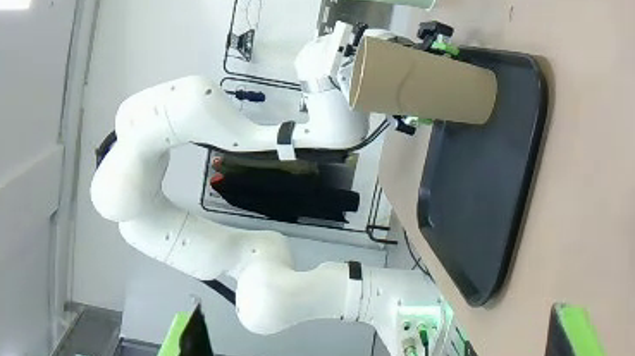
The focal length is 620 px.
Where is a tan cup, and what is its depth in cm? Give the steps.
Position in the image: (400, 79)
Edge pixels: (352, 71), (494, 99)
Size in the image = sqrt((494 - 352)^2 + (99 - 71)^2) = 145 px
Real size ≈ 16.2 cm
Distance from the camera = focal length * real size / size in the image = 620 * 16.2 / 145 = 69.3 cm
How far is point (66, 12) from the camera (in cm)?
370.2
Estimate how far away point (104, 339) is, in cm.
463.9
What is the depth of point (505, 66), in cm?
67.2
